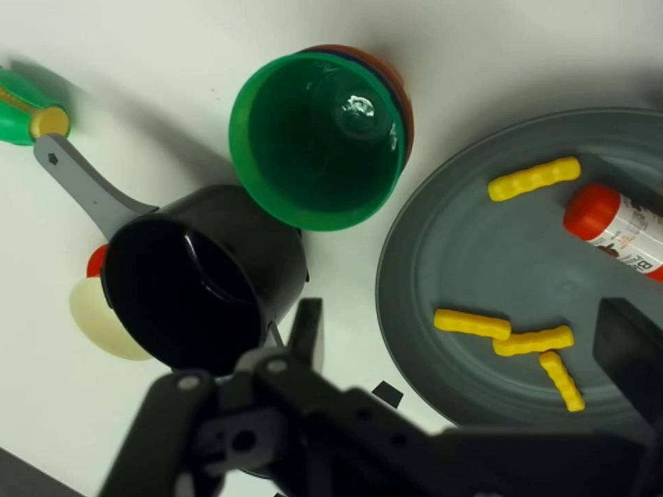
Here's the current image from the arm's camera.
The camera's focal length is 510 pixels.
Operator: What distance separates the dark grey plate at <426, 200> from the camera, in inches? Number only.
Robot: 12.1
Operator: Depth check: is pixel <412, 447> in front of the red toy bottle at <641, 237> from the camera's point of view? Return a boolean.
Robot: true
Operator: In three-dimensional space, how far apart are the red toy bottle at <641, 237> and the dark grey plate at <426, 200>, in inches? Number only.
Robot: 4.8
